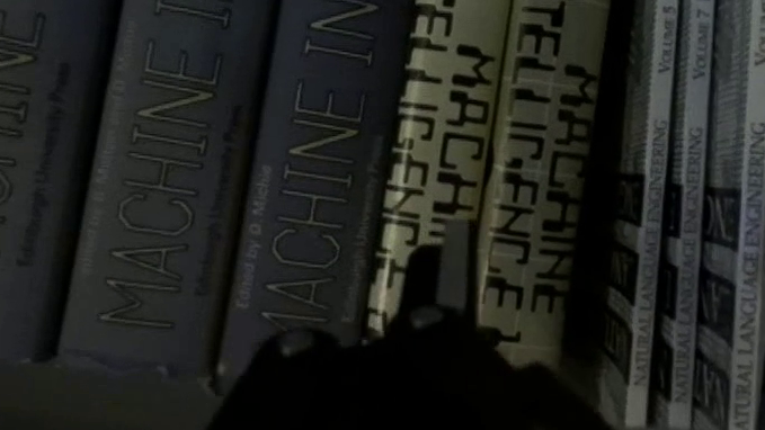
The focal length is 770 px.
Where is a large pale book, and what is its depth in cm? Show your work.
Location: (436, 71)
Endpoints: (410, 41), (502, 55)
Span in pixels = sqrt((502 - 410)^2 + (55 - 41)^2) = 93 px
Actual span: about 2.7 cm
Depth = focal length * actual span / span in pixels = 770 * 2.7 / 93 = 22.4 cm
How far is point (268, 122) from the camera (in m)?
0.22
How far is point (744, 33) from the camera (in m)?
0.19
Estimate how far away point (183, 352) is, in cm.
21.3
